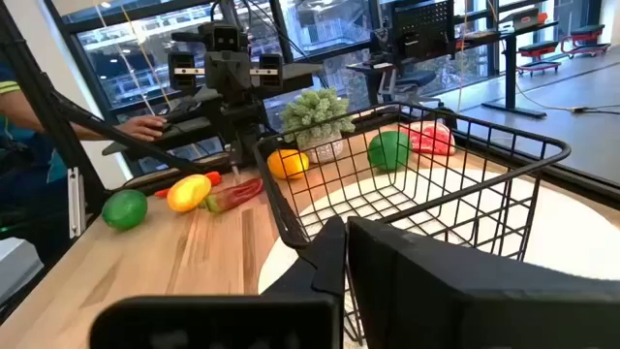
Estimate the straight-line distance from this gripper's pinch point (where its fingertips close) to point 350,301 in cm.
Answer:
21.0

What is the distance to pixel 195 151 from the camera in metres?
1.112

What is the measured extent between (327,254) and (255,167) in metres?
0.673

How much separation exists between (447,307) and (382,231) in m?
0.045

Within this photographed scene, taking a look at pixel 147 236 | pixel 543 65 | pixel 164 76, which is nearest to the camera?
pixel 147 236

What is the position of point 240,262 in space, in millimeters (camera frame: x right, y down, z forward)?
(-97, 113, 405)

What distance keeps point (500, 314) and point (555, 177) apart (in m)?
0.464

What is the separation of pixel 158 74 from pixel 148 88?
7.98 inches

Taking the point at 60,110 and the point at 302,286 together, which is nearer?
the point at 302,286

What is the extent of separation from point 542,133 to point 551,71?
2183 millimetres

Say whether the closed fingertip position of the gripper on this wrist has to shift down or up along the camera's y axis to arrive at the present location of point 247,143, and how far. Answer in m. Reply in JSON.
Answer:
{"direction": "up", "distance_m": 0.090}

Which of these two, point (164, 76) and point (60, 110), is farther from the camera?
point (164, 76)

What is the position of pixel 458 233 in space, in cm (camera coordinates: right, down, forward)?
(16.4, 6.7, 35.7)

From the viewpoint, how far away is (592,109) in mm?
2800

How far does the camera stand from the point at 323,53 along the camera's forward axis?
3.690 m

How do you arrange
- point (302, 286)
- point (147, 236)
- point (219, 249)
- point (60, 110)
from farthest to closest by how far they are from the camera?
1. point (60, 110)
2. point (147, 236)
3. point (219, 249)
4. point (302, 286)

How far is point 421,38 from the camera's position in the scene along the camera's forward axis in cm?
238.0

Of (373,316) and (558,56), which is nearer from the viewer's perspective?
(373,316)

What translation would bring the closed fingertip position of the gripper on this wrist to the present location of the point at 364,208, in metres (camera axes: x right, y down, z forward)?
(0.060, 0.031, 0.342)

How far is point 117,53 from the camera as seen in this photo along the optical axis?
3360 mm

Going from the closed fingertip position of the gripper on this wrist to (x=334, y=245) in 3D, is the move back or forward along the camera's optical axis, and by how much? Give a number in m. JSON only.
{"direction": "back", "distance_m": 0.032}

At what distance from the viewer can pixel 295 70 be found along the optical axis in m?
1.189

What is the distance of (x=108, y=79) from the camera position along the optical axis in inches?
134.48

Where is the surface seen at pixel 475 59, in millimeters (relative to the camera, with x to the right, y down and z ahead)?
(1985, -1430, 3862)

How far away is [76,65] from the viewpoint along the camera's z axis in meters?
3.251

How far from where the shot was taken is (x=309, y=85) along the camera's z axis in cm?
114.6
